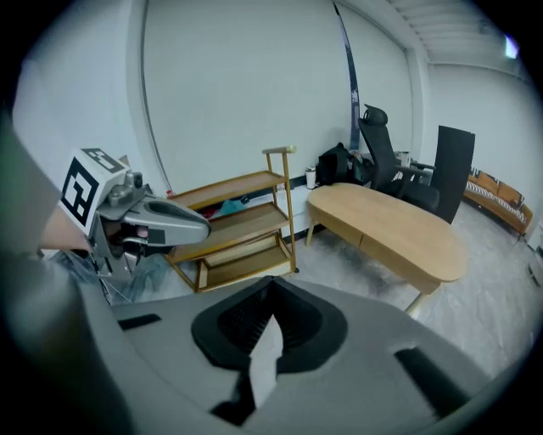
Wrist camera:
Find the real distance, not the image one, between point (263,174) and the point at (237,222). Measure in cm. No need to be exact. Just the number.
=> 33
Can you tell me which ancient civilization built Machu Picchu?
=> Machu Picchu was built by the Inca civilization.
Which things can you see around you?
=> I can see a tiered wooden cart, a wooden table, a black office chair, a black bag, a sofa and a gripper with a black-and-white marker.
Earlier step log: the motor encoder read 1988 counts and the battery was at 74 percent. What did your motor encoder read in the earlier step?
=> It read 1988 counts.
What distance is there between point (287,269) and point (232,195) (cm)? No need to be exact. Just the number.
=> 61
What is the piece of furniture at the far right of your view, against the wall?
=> It is a sofa with orange-brown cushions.
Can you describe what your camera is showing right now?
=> I see a bright room in a wide-angle view, with a wooden shelf cart, a light wooden table, a black office chair and a sofa against the far wall, with gripper hardware in the foreground.
